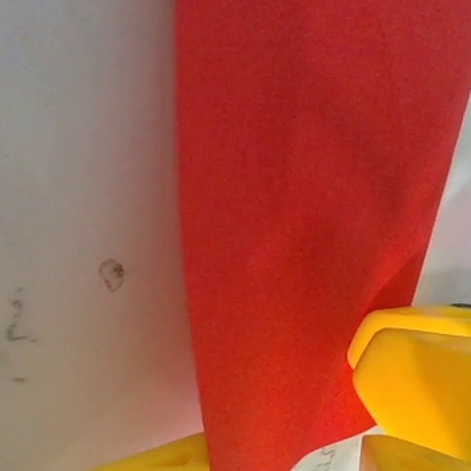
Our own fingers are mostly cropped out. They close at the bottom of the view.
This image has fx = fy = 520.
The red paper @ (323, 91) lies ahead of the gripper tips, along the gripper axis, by 3.8 centimetres.
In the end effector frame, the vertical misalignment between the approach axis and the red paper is 5.8 centimetres up.
